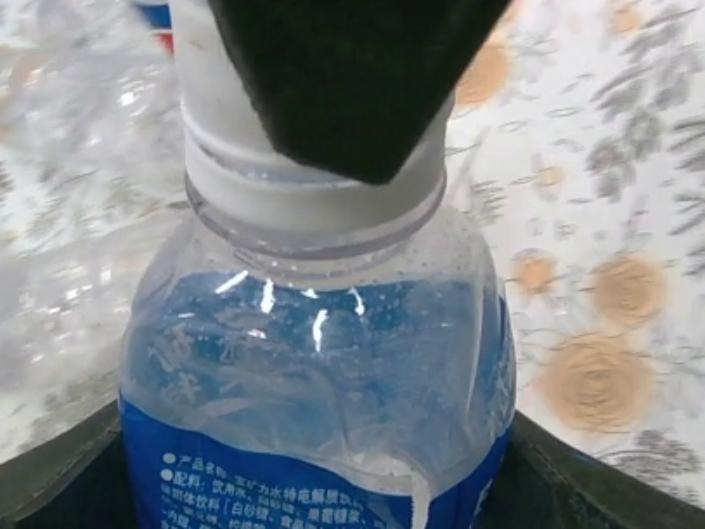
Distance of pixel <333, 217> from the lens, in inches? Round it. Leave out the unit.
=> 3
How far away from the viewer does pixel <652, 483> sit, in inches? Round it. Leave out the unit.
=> 10
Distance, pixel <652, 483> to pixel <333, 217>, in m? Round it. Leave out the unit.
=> 0.22
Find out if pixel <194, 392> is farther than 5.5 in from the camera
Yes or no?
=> No
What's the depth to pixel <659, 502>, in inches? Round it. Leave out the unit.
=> 3
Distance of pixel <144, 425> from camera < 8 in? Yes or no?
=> Yes
